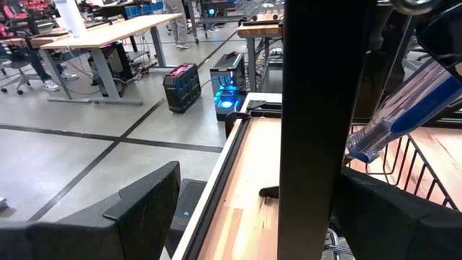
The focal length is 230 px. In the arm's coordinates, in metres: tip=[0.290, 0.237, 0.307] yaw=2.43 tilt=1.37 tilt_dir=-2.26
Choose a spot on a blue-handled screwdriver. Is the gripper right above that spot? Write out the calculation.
Blue-handled screwdriver: at (404, 108)
Going straight down, the gripper lands: below the image
Error right in the image ~ 0.106 m
Error up in the image ~ 0.060 m
Image right, in the arm's axes = (cos(yaw), sin(yaw)) = (cos(2.43), sin(2.43)) = (-0.757, 0.653)
Image up, in the arm's axes = (-sin(yaw), cos(yaw)) = (-0.653, -0.757)
Move = error right * image right + error up * image up = 0.106 * (-0.757, 0.653) + 0.060 * (-0.653, -0.757) = (-0.119, 0.024) m
Target = tip + move = (0.290, 0.237) + (-0.119, 0.024) = (0.171, 0.261) m
Length of the move = sqrt((-0.119)**2 + 0.024**2) = 0.121 m
Lined up (within 0.02 m)? 0.121 >= 0.02, so no
